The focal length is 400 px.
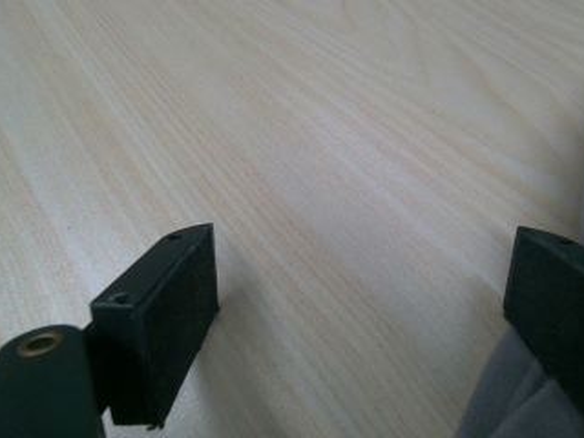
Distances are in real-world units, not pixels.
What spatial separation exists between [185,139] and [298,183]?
1.64 inches

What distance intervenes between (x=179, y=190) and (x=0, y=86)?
3.38 inches

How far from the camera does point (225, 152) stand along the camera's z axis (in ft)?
0.426

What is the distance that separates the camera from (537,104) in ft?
0.435

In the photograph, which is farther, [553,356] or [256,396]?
[256,396]

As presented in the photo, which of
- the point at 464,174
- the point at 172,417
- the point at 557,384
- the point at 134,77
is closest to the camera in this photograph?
the point at 557,384

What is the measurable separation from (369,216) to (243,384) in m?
0.056

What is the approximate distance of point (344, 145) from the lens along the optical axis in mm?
129

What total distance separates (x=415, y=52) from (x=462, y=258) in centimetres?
8.7

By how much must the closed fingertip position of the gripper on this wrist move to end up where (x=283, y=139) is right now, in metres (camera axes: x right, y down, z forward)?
(-0.020, -0.033, 0.020)

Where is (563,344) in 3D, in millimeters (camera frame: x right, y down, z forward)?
(49, 23, 68)

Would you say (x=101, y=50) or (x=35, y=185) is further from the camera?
(x=101, y=50)

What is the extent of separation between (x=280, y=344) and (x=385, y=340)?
1.04 inches

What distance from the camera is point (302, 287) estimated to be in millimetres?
106

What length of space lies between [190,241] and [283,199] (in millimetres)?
44

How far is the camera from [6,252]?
11.6cm

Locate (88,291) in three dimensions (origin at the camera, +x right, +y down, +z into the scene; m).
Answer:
(-0.054, 0.019, 0.109)

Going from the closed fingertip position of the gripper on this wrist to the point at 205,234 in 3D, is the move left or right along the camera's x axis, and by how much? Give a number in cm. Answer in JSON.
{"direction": "left", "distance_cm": 3.5}

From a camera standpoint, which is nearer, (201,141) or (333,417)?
(333,417)

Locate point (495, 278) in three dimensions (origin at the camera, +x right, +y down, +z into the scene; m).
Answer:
(0.055, 0.016, 0.103)

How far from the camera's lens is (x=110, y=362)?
62 millimetres

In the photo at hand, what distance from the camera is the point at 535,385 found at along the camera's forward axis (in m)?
0.075

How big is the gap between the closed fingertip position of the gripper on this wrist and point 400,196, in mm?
21

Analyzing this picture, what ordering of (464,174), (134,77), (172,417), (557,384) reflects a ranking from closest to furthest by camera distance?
1. (557,384)
2. (172,417)
3. (464,174)
4. (134,77)

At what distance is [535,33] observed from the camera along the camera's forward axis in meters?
0.151

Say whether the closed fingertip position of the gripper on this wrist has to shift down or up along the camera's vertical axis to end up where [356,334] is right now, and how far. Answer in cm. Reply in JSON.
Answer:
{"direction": "down", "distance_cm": 2.3}

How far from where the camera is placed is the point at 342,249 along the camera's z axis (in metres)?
0.111
